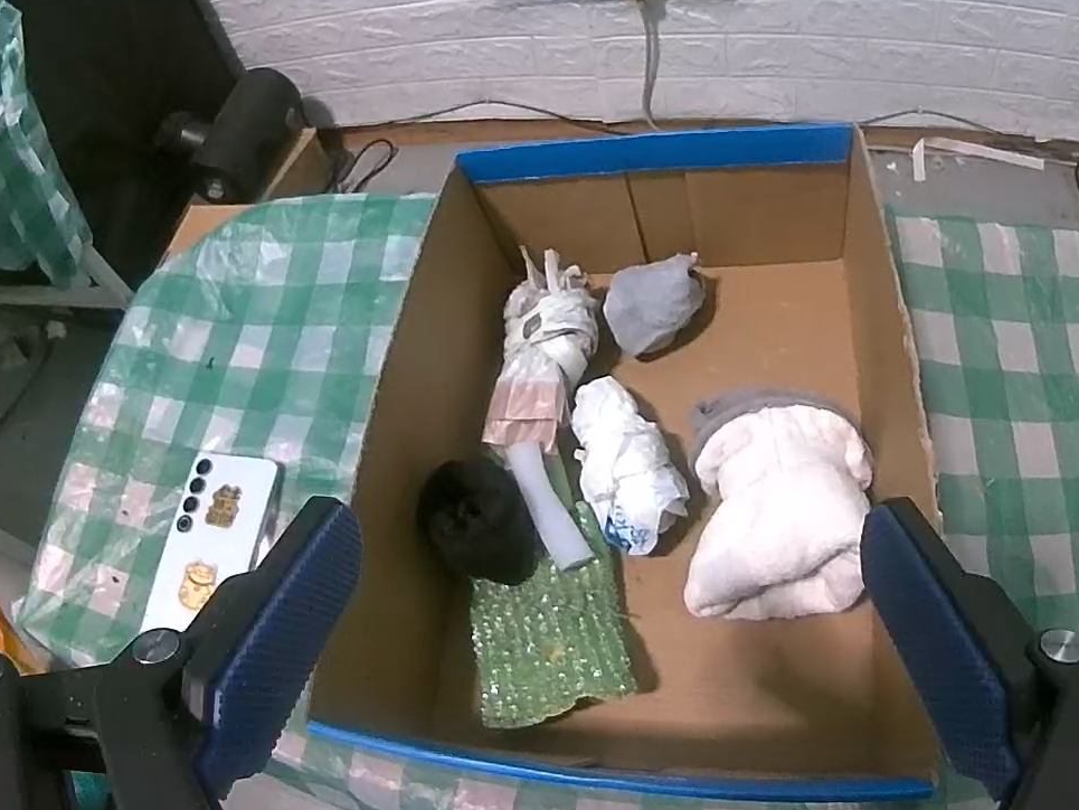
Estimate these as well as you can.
> In 'from the camera, the white phone at pixel 214,544 is on the ___ of the black soft ball at pixel 476,521', which option is incorrect, right or left?
[A] right
[B] left
A
> Which way does the black soft ball at pixel 476,521 slide in the picture if it's pulled away from the white phone at pixel 214,544, left or right?
[A] right
[B] left
A
> If y grows downward from the top of the photo, does the white tube at pixel 549,510 have a smaller y than the tied white roll at pixel 543,331?
[A] no
[B] yes
A
